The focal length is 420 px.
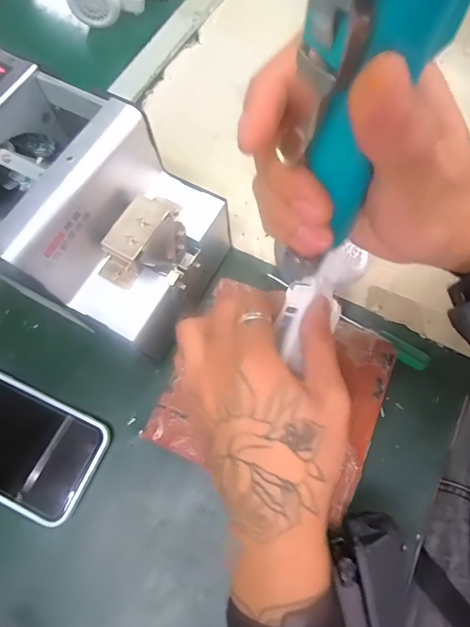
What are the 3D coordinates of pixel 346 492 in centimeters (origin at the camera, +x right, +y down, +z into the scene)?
(7.2, 11.3, 28.0)

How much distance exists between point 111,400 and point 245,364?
0.536 ft

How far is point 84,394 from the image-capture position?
35.5 cm

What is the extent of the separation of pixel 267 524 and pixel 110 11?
536 mm

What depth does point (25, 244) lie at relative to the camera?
0.776ft

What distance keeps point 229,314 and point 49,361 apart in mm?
183

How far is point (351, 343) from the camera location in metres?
0.31

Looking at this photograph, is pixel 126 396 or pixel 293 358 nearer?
pixel 293 358

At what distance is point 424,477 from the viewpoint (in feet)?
1.04

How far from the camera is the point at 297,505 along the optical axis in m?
0.22

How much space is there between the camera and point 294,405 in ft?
0.76

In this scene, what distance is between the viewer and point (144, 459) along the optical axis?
34.0 centimetres

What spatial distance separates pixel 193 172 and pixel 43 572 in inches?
13.35

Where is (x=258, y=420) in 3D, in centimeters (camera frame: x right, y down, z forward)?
(1.3, 5.5, 22.8)

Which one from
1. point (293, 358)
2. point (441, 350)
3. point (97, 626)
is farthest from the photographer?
point (441, 350)

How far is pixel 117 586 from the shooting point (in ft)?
1.01

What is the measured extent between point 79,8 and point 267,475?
52.0 centimetres

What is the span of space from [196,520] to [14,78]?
1.086ft

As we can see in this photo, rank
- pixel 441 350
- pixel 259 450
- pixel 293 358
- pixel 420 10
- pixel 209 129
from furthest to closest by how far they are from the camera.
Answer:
pixel 209 129 > pixel 441 350 > pixel 293 358 > pixel 259 450 > pixel 420 10

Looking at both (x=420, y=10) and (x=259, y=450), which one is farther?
(x=259, y=450)

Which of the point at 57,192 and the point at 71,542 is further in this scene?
the point at 71,542

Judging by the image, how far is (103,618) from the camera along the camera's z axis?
0.991 feet

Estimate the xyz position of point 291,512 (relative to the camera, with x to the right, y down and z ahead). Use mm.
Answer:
(29, 99, 223)
